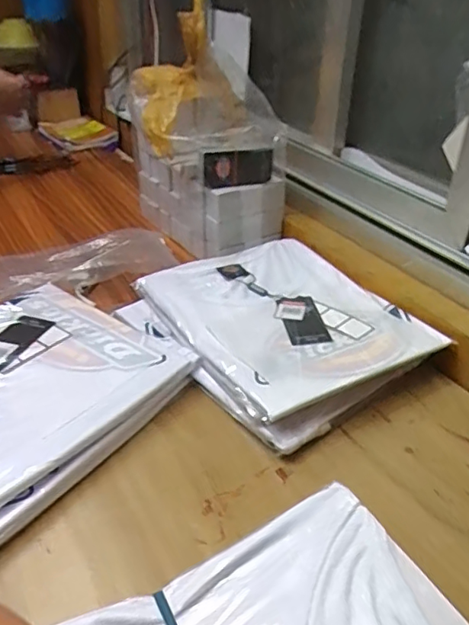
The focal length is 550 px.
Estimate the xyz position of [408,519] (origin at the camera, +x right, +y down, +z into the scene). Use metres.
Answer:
(0.159, 0.189, 0.497)

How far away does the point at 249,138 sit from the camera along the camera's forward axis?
2.730 feet

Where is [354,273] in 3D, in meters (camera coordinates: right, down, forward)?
(0.176, -0.057, 0.799)

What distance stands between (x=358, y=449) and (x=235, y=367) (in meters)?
0.155

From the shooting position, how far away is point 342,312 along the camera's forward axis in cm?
70.5

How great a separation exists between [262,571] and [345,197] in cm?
61.0

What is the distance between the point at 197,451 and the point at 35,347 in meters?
0.224

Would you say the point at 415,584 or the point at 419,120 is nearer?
the point at 415,584

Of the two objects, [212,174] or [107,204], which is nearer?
[212,174]

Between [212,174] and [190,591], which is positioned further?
[212,174]

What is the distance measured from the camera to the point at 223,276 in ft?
2.556

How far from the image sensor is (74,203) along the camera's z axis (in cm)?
115.8

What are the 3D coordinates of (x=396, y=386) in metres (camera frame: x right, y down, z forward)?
(0.191, 0.088, 0.645)

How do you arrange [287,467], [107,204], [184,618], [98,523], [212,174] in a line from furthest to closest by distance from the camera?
[107,204], [212,174], [287,467], [98,523], [184,618]

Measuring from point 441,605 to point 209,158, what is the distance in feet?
2.025

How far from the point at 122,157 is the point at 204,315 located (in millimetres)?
789

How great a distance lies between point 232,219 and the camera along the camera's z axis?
83.7 centimetres

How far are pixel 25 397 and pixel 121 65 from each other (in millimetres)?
1136

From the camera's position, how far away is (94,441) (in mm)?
519

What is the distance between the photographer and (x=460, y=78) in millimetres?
653

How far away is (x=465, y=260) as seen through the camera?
0.690 meters

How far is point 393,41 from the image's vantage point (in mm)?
770

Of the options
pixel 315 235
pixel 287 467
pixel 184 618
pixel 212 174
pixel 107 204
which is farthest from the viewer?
pixel 107 204
